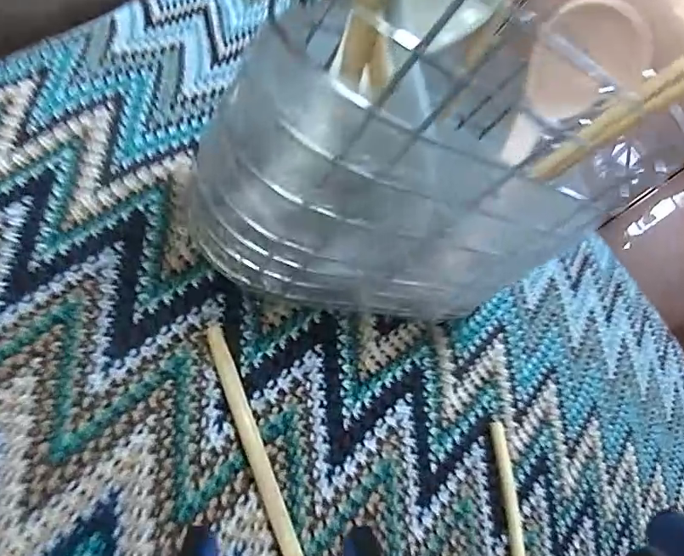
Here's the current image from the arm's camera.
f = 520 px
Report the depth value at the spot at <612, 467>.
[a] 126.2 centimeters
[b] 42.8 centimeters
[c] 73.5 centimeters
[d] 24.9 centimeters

d

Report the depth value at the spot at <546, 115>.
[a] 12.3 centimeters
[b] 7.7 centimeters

a

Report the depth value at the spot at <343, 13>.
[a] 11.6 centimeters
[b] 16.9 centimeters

a

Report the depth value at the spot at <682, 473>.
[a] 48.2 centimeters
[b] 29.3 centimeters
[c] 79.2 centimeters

b

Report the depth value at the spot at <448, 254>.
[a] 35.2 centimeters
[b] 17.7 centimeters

b

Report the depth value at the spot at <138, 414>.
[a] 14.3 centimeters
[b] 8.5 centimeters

a

